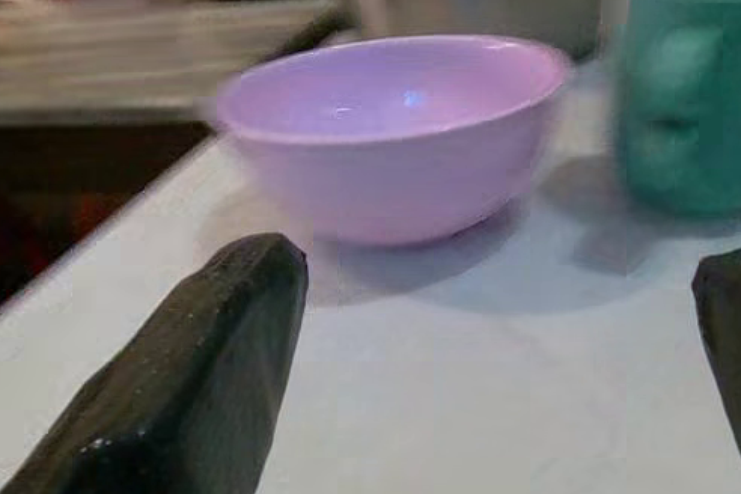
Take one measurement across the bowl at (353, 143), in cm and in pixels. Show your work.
Physical span ≈ 11.4 cm
Edges: (238, 152), (550, 130)
Apparent span = √((550 − 238)² + (152 − 130)²) = 313 px
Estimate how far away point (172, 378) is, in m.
0.061
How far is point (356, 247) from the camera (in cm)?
26.0
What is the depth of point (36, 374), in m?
0.207
